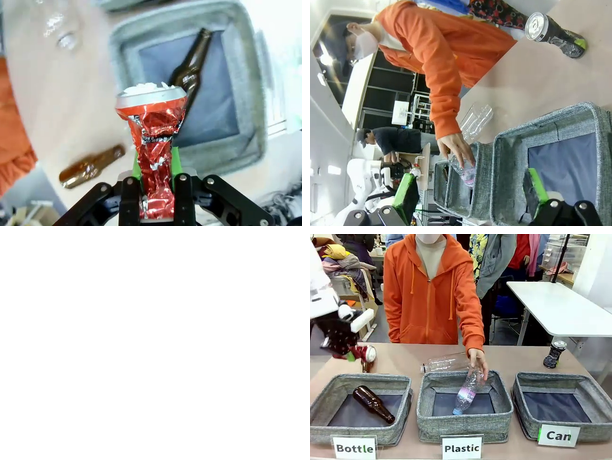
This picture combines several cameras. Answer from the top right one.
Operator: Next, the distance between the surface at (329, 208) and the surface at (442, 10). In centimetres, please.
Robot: 393.0
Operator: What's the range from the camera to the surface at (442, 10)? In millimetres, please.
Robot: 1310
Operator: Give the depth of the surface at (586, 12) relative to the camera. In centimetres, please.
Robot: 33.5
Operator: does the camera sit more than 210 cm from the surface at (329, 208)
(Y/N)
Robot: Y
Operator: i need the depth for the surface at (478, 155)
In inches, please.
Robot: 20.4
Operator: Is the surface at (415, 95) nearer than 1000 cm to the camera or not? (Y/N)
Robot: Y
